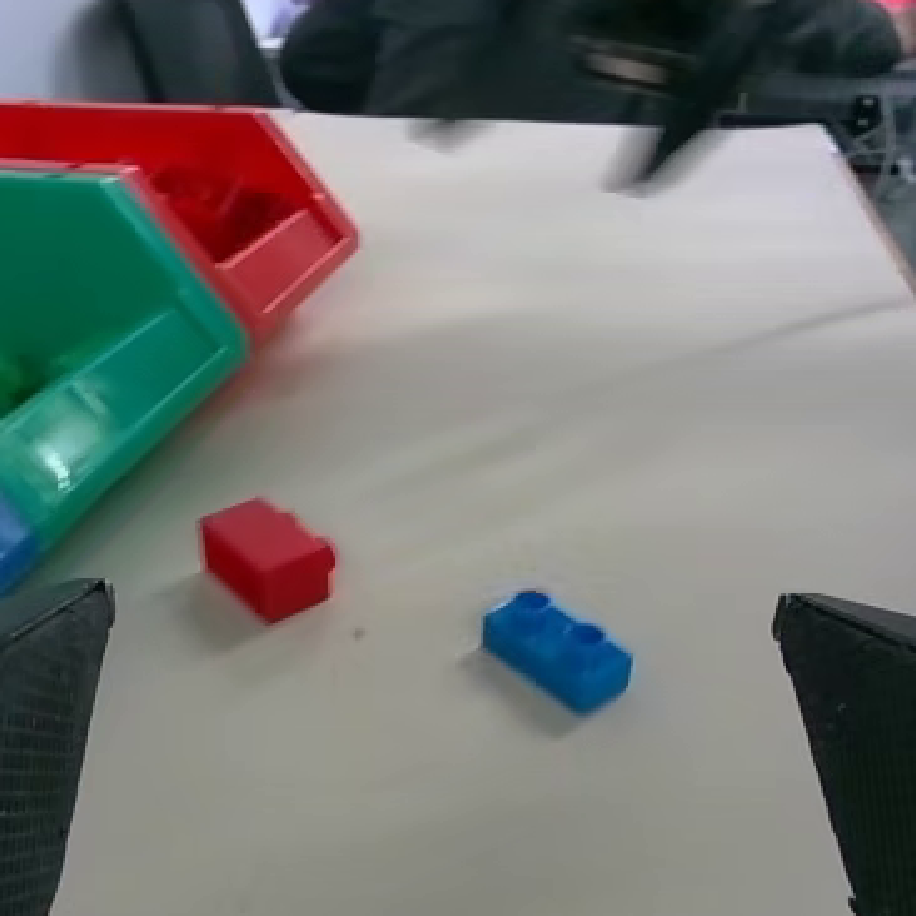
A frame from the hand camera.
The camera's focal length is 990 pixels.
Operator: Planning a pinch grasp on the red block at <269, 556>: how wide is it?
Robot: 2.4 cm.
Operator: Planning a pinch grasp on the blue block at <556, 651>: how wide is it?
Robot: 1.6 cm.
Operator: How far into the scene is the red block at <269, 556>, counting from the camera?
Robot: 22.9 cm.
Operator: Let me know the length of the blue block at <556, 651>.
Robot: 3.3 cm.
